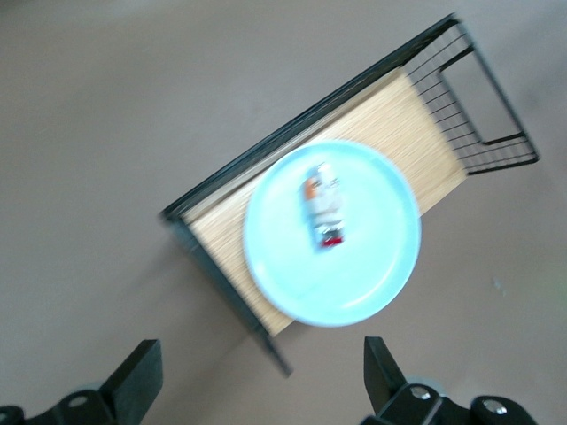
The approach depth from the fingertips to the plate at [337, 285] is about 19.0 centimetres.
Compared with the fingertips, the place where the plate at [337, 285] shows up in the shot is higher.
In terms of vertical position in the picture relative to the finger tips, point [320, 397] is further down.
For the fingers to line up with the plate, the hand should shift 6.4 centimetres to the right.
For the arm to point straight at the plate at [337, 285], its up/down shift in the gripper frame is 2.6 centimetres down.
